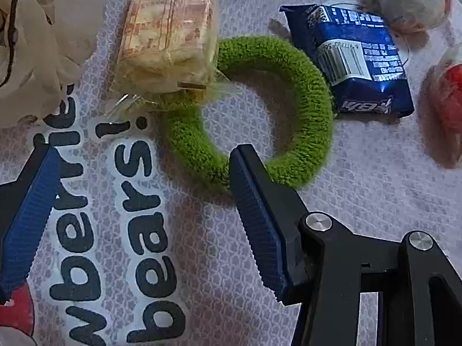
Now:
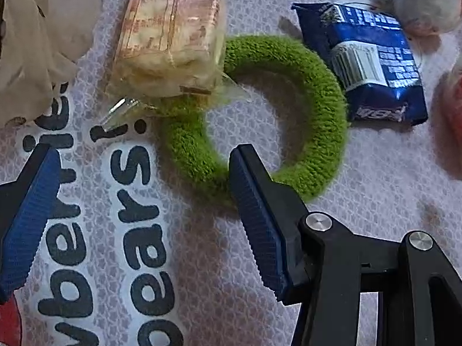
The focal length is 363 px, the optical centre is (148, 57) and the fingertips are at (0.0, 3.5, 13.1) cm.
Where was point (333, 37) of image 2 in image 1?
[319, 36]
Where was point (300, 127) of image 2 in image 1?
[289, 121]
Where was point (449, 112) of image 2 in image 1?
[436, 103]
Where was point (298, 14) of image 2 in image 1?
[286, 16]
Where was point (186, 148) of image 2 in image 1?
[184, 139]
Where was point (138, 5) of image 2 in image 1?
[138, 10]
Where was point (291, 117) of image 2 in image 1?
[281, 112]
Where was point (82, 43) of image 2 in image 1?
[87, 48]
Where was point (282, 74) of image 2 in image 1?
[271, 71]
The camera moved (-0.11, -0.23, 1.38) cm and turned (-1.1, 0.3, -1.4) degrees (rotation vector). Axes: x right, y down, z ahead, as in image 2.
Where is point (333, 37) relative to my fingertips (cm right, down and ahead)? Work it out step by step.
Match in image 1: (319, 36)
Lens distortion: too large to triangulate
Estimated depth: about 15.0 cm
Right of the camera: about 8.5 cm
Down from the camera: about -0.9 cm
Offset = (right, down, depth) - fingertips = (8.5, -0.9, 15.0) - (0.0, 3.5, 13.1) = (8.5, -4.4, 1.9) cm
Between the fingers? no
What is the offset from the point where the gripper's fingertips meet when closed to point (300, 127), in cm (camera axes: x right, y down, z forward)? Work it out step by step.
Match in image 1: (289, 121)
Lens distortion: too large to triangulate
Estimated depth: about 14.8 cm
Right of the camera: about 6.7 cm
Down from the camera: about 3.1 cm
Offset = (right, down, depth) - fingertips = (6.7, 3.1, 14.8) - (0.0, 3.5, 13.1) = (6.7, -0.4, 1.7) cm
Between the fingers? no
